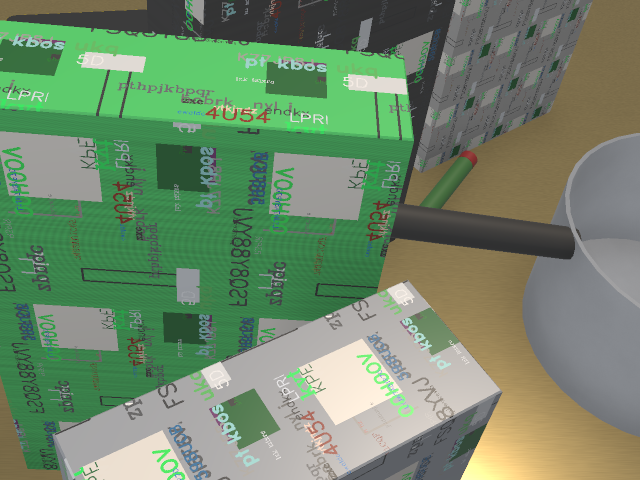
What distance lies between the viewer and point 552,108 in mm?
843

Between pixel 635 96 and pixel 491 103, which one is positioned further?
pixel 635 96

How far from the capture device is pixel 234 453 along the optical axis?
0.317 meters

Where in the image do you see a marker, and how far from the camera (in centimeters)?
(450, 180), 73.4 centimeters

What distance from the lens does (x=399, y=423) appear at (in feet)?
1.094

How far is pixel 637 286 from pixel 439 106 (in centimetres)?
21.3

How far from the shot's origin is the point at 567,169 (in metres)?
0.784

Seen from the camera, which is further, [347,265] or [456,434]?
[347,265]

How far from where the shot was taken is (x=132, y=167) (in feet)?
1.150

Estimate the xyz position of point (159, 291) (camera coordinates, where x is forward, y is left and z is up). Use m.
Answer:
(0.409, 0.076, -0.024)

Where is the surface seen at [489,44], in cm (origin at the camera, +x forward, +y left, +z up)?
(69.0, -13.5, 15.6)

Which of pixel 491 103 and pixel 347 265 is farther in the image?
pixel 491 103

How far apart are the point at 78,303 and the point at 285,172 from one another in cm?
13.2

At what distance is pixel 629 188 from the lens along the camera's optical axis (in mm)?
683

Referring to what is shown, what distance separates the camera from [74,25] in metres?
0.837

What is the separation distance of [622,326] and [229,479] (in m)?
0.324

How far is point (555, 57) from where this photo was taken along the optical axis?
77.3 centimetres

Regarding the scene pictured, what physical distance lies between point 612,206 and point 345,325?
1.331 feet
